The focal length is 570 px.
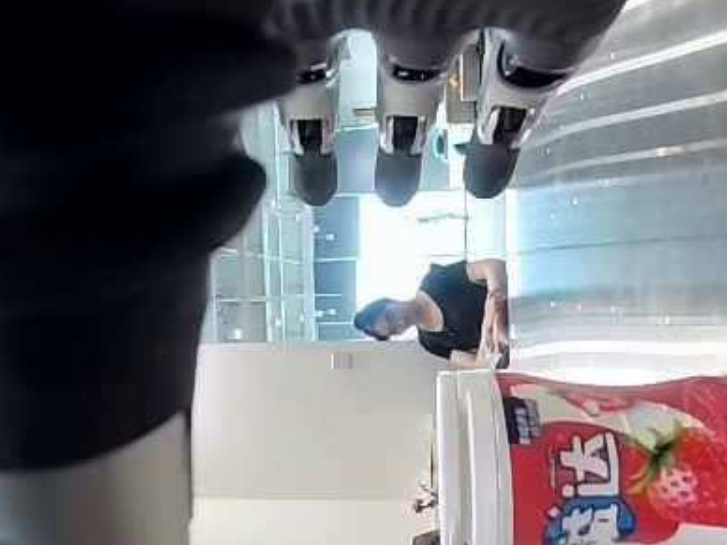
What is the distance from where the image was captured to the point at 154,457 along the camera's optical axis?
6.4 cm

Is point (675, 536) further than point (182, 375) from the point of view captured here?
Yes

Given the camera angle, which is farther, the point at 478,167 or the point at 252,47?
the point at 478,167

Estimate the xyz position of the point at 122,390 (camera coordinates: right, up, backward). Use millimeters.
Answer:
(-26, -13, -58)

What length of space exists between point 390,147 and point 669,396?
0.139 meters

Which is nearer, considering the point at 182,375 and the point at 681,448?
the point at 182,375

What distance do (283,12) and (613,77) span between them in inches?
11.17

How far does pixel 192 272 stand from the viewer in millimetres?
59

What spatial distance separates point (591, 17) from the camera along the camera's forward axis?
0.091 meters

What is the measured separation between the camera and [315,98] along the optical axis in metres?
0.150

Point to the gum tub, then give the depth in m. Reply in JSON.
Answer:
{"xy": [626, 469], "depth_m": 0.195}

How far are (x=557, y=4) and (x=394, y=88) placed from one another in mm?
61

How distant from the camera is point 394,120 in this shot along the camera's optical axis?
0.154m

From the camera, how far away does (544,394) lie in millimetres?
210

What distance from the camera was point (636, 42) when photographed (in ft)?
0.945

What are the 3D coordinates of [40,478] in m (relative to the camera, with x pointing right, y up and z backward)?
(-0.035, -0.022, -0.057)

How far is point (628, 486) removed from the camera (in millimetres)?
195
